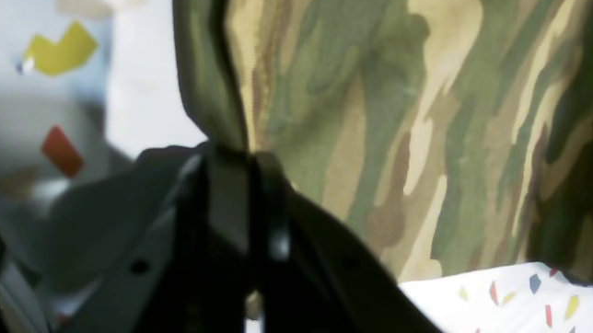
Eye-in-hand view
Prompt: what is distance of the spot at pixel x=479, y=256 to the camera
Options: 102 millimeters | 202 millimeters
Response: 202 millimeters

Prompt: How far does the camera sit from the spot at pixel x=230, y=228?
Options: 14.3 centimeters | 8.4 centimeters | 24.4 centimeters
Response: 8.4 centimeters

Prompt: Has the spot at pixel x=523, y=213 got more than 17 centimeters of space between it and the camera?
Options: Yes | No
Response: Yes

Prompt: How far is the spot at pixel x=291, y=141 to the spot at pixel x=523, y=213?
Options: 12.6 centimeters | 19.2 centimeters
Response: 12.6 centimeters

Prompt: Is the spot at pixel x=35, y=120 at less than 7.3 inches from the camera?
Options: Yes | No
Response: Yes

